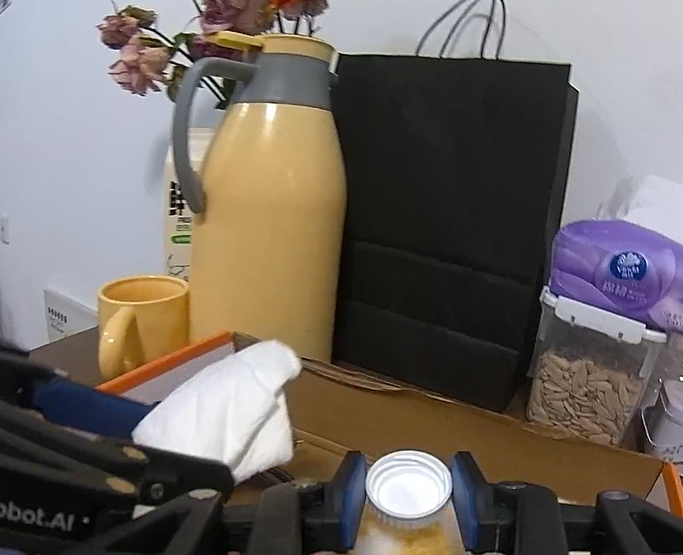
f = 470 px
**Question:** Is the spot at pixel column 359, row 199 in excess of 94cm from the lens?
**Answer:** no

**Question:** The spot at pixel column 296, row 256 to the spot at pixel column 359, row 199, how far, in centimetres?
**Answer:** about 12.7cm

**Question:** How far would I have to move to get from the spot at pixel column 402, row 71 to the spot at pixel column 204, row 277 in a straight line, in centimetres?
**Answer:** about 27.3cm

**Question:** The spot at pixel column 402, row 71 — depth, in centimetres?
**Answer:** about 44.4cm

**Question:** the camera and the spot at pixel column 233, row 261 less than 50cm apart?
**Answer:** yes

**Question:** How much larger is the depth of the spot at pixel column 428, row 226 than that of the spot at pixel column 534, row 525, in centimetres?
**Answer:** about 37.5cm

